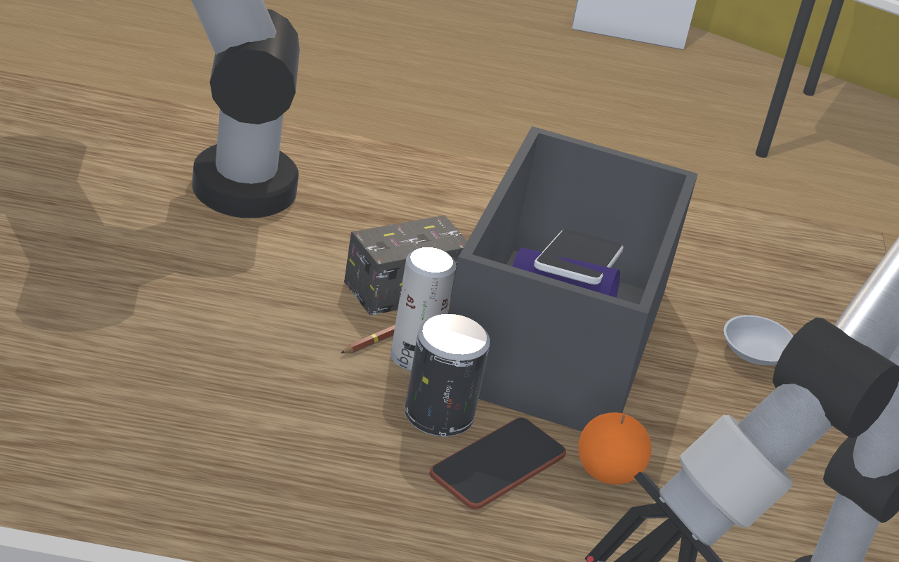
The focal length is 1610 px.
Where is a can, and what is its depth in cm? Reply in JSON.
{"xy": [447, 374], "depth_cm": 161.9}
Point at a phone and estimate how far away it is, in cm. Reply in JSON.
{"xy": [579, 251], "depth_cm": 181.1}
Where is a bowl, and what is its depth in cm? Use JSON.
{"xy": [756, 338], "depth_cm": 189.2}
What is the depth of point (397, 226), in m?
1.847
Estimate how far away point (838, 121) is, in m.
3.890
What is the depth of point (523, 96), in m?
3.753
